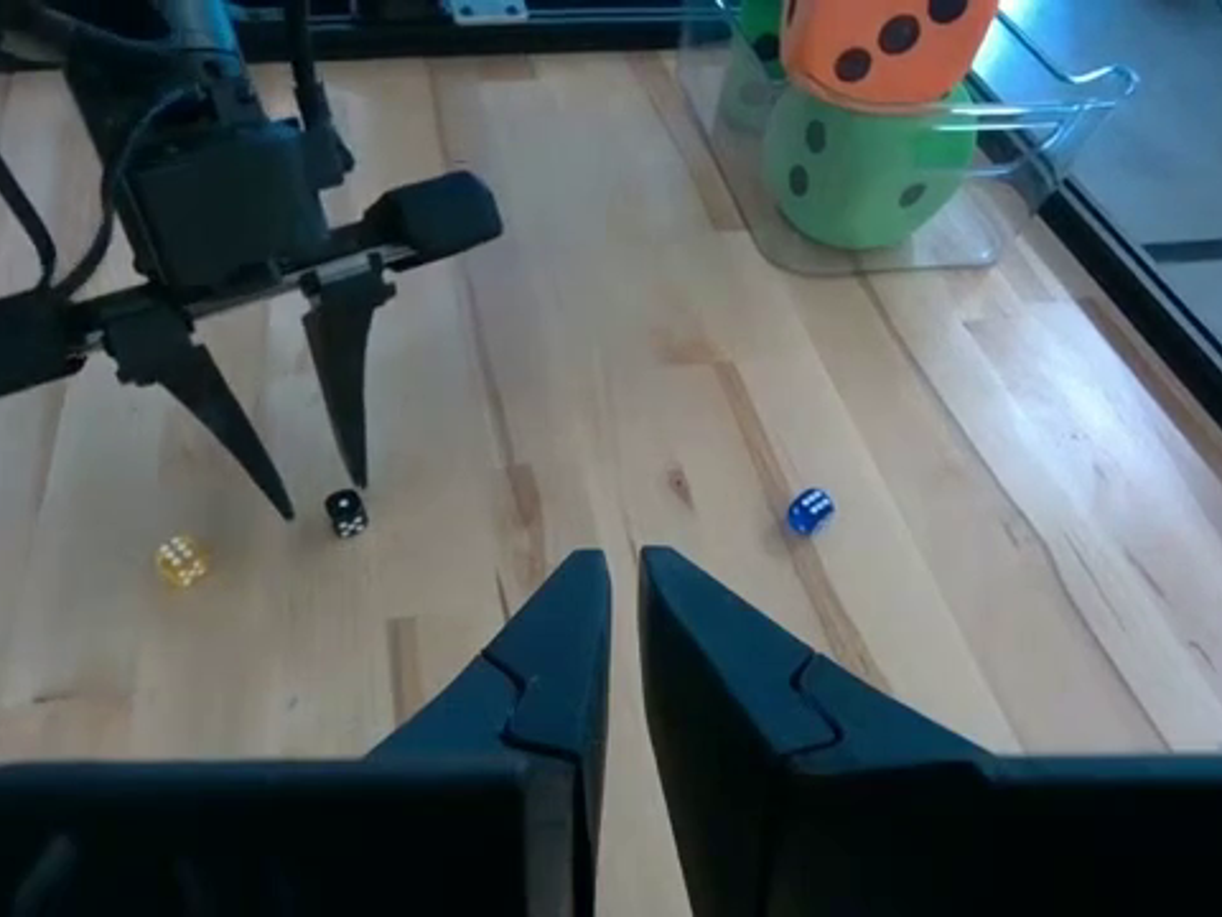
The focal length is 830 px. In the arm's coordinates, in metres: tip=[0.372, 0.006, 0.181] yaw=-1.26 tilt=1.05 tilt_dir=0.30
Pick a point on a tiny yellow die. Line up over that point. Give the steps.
Tiny yellow die: pixel (184, 561)
Spot straight below the gripper: (581, 907)
Error right in the picture: about -0.151 m
Error up in the picture: about 0.113 m
Picture right, in the arm's axes = (cos(yaw), sin(yaw)) = (cos(-1.26), sin(-1.26)) = (0.306, -0.952)
Picture up, in the arm's axes = (-sin(yaw), cos(yaw)) = (0.952, 0.306)
Move = error right * picture right + error up * picture up = -0.151 * (0.306, -0.952) + 0.113 * (0.952, 0.306) = (0.061, 0.178) m
Target = tip + move = (0.372, 0.006) + (0.061, 0.178) = (0.433, 0.184) m
Length of the move = sqrt(0.061^2 + 0.178^2) = 0.188 m
Lined up to begin with (within 0.02 m)? 0.188 >= 0.02, so no
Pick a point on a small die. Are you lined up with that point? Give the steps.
Small die: pixel (347, 513)
Spot straight below the gripper: (581, 907)
Error right in the picture: about -0.089 m
Error up in the picture: about 0.134 m
Picture right, in the arm's axes = (cos(yaw), sin(yaw)) = (cos(-1.26), sin(-1.26)) = (0.306, -0.952)
Picture up, in the arm's axes = (-sin(yaw), cos(yaw)) = (0.952, 0.306)
Move = error right * picture right + error up * picture up = -0.089 * (0.306, -0.952) + 0.134 * (0.952, 0.306) = (0.100, 0.126) m
Target = tip + move = (0.372, 0.006) + (0.100, 0.126) = (0.472, 0.132) m
Length of the move = sqrt(0.100^2 + 0.126^2) = 0.161 m
Lined up (within 0.02 m)? 0.161 >= 0.02, so no
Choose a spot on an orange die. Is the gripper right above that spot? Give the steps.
Orange die: pixel (879, 52)
Spot straight below the gripper: (581, 907)
Error right in the picture: about 0.134 m
Error up in the picture: about 0.323 m
Picture right, in the arm's axes = (cos(yaw), sin(yaw)) = (cos(-1.26), sin(-1.26)) = (0.306, -0.952)
Picture up, in the arm's axes = (-sin(yaw), cos(yaw)) = (0.952, 0.306)
Move = error right * picture right + error up * picture up = 0.134 * (0.306, -0.952) + 0.323 * (0.952, 0.306) = (0.348, -0.029) m
Target = tip + move = (0.372, 0.006) + (0.348, -0.029) = (0.720, -0.023) m
Length of the move = sqrt(0.348^2 + (-0.029)^2) = 0.349 m
Lined up (within 0.02 m)? 0.349 >= 0.02, so no
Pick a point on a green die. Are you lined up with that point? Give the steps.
Green die: pixel (861, 169)
Spot straight below the gripper: (581, 907)
Error right in the picture: about 0.145 m
Error up in the picture: about 0.326 m
Picture right, in the arm's axes = (cos(yaw), sin(yaw)) = (cos(-1.26), sin(-1.26)) = (0.306, -0.952)
Picture up, in the arm's axes = (-sin(yaw), cos(yaw)) = (0.952, 0.306)
Move = error right * picture right + error up * picture up = 0.145 * (0.306, -0.952) + 0.326 * (0.952, 0.306) = (0.355, -0.038) m
Target = tip + move = (0.372, 0.006) + (0.355, -0.038) = (0.727, -0.032) m
Length of the move = sqrt(0.355^2 + (-0.038)^2) = 0.357 m
Lined up (within 0.02 m)? 0.357 >= 0.02, so no
